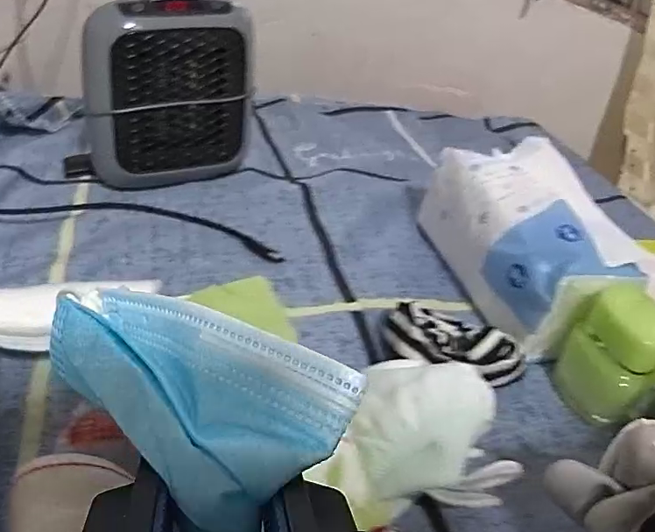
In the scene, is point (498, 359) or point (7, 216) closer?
point (498, 359)

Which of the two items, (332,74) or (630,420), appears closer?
(630,420)

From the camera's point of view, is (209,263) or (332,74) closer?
(209,263)

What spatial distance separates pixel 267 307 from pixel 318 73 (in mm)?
582

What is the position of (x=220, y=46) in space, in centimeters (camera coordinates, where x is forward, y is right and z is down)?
(32.9, -6.5, -14.5)

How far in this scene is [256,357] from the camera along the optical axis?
10.5 cm

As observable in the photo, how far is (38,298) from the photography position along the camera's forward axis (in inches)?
8.07

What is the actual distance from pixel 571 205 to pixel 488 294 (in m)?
0.08

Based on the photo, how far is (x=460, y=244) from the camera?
12.87 inches

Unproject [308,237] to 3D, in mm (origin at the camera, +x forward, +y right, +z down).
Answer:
(338, -12, -17)

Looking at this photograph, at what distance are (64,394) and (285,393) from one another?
14.7cm

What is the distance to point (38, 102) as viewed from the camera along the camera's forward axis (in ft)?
1.32

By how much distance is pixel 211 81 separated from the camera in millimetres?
339

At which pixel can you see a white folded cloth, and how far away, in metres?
(4, 314), 0.193 metres

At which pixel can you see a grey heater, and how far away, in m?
(166, 95), 0.328 m

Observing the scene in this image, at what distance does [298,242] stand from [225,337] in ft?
0.75

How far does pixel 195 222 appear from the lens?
328 millimetres

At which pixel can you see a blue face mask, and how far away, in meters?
(206, 401), 0.102 meters

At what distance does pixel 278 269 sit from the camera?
0.31 meters

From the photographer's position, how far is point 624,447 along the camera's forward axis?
157 millimetres
